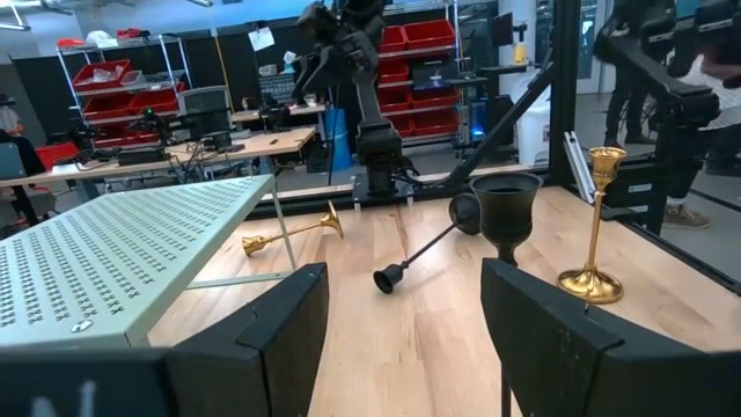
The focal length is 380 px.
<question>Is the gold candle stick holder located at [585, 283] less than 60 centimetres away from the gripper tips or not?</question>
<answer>yes</answer>
